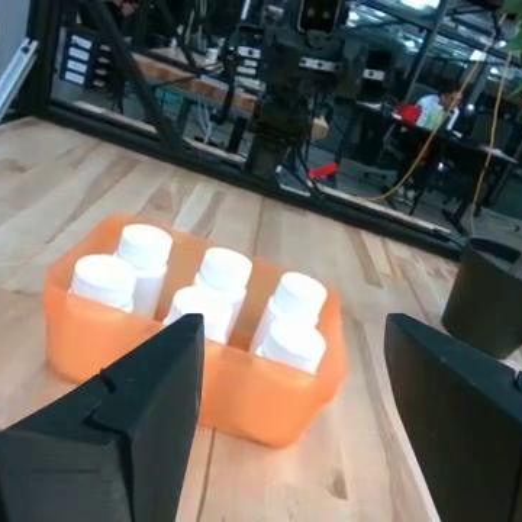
**Which is closer to the gripper's fingertips, the orange basket @ <266, 399> or the bottle @ <145, 244>?**
closer: the orange basket

